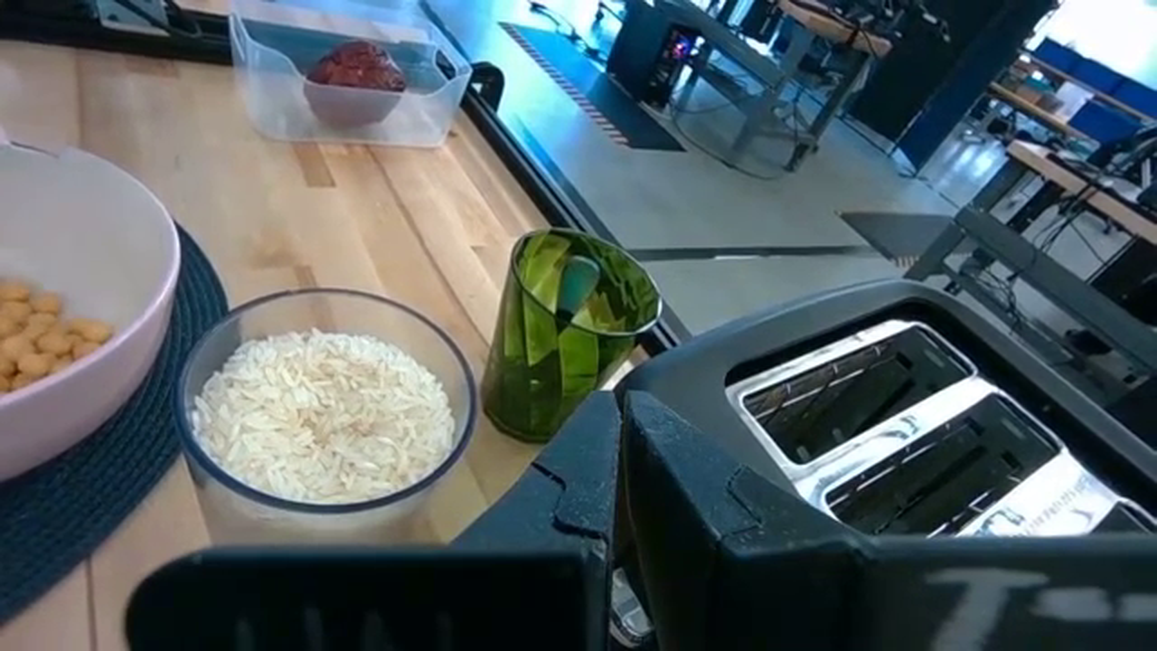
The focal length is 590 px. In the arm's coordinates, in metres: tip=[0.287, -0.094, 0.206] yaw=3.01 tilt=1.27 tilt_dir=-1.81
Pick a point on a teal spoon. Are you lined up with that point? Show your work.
Teal spoon: pixel (579, 286)
Spot straight below the gripper: below the image
Error right in the image ≈ 0.019 m
Error up in the image ≈ 0.164 m
Image right, in the arm's axes = (cos(yaw), sin(yaw)) = (cos(3.01), sin(3.01)) = (-0.991, 0.131)
Image up, in the arm's axes = (-sin(yaw), cos(yaw)) = (-0.131, -0.991)
Move = error right × image right + error up × image up = 0.019 × (-0.991, 0.131) + 0.164 × (-0.131, -0.991) = (-0.040, -0.160) m
New position = tip + move = (0.287, -0.094) + (-0.040, -0.160) = (0.247, -0.254) m
Length of the move = √((-0.040)² + (-0.160)²) = 0.165 m
Lined up (within 0.02 m)? 0.165 ≥ 0.02, so no
